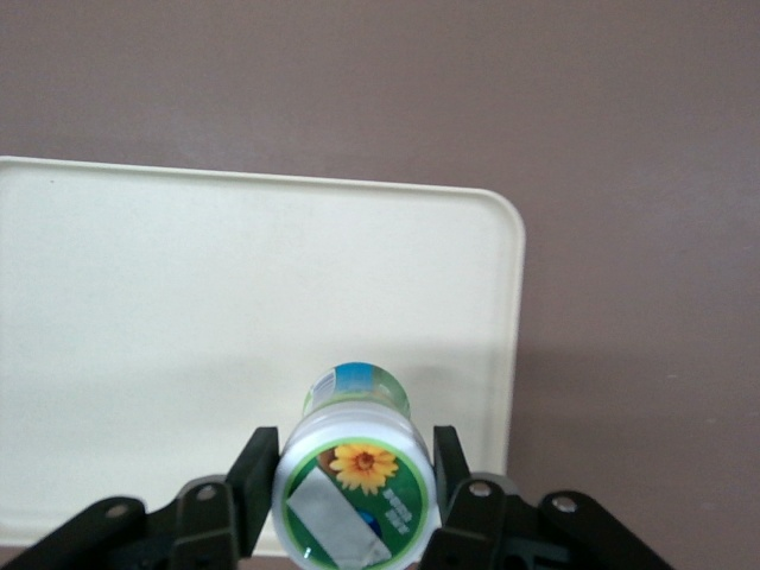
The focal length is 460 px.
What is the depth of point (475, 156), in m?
0.325
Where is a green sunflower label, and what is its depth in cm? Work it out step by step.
Position in the image: (354, 510)
Edges: (285, 504), (426, 504)
Span in the image = 426 − 285 = 141 px
True span ≈ 4.3 cm
Depth = focal length × true span ÷ span in the image = 460 × 4.3 ÷ 141 = 14.0 cm
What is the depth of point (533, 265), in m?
0.331
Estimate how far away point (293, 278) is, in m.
0.325
